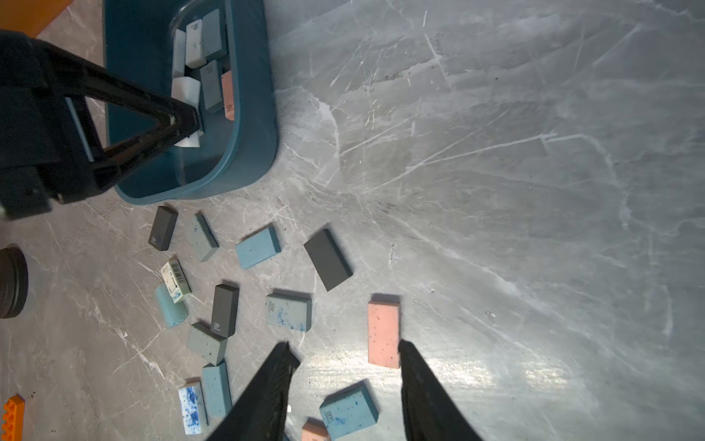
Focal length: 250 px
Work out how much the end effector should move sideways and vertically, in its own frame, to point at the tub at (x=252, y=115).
left 75 mm and up 66 mm

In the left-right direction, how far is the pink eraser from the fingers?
right 30 mm

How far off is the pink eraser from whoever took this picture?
193 mm

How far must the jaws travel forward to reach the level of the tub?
147 mm

